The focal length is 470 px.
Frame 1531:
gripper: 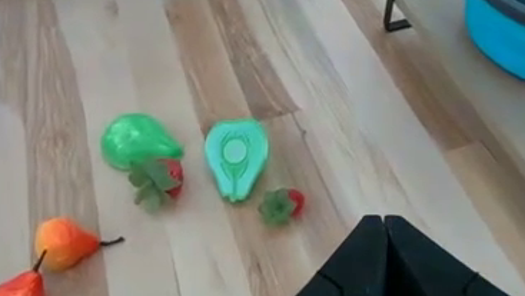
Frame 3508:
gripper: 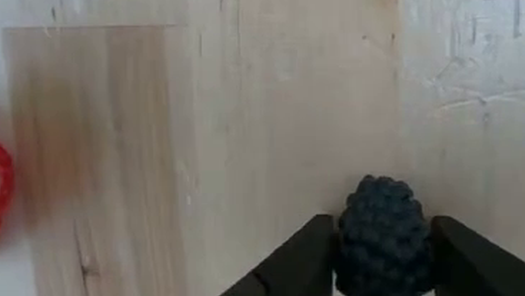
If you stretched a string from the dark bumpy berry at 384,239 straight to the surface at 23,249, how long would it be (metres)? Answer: 0.091 meters
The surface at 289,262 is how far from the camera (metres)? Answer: 0.079 meters
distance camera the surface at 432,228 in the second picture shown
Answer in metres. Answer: 0.097 meters
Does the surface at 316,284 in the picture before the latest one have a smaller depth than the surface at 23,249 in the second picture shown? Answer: Yes
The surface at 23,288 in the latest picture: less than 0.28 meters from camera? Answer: Yes
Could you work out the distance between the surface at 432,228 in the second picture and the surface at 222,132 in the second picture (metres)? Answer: 0.052 meters
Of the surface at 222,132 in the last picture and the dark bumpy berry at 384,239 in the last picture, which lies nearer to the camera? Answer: The dark bumpy berry at 384,239 in the last picture
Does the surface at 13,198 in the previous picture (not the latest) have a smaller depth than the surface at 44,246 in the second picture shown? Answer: No
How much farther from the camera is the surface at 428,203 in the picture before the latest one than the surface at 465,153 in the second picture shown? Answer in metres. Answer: 0.239 meters
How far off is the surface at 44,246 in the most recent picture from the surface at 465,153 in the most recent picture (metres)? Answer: 0.105 meters
